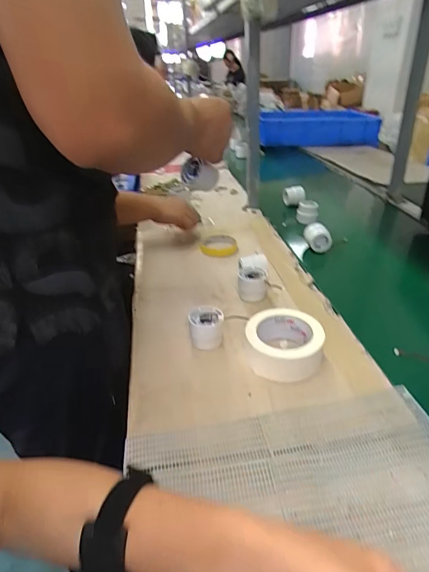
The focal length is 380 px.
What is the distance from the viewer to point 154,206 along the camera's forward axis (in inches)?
33.44

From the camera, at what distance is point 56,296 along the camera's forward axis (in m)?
0.430

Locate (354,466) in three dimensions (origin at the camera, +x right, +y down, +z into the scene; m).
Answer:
(0.152, 0.196, 0.411)

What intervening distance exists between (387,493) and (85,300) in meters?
0.388

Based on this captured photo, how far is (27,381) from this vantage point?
471mm

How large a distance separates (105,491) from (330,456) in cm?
25.5

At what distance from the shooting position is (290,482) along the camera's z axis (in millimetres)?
400

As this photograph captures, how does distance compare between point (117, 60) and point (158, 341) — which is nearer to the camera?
point (117, 60)

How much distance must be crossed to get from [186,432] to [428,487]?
26.1cm

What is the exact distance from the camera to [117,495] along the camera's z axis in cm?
27.7

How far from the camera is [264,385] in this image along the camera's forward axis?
523mm

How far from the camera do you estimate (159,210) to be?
860mm

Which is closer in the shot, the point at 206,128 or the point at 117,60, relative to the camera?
the point at 117,60

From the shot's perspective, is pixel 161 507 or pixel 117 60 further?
pixel 161 507

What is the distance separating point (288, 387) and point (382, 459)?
143mm

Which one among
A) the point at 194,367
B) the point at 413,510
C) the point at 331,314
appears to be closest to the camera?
the point at 413,510

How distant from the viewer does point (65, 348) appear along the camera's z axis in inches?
17.61

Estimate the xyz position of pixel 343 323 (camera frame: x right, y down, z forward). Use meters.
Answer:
(0.208, 0.061, 0.614)

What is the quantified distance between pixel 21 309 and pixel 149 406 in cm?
19.9

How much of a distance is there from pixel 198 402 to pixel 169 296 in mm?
273

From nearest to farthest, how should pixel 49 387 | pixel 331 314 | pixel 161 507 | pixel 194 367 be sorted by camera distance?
1. pixel 161 507
2. pixel 49 387
3. pixel 194 367
4. pixel 331 314

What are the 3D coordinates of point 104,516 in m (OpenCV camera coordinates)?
(-0.078, 0.163, 0.268)

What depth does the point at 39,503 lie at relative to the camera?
0.914ft
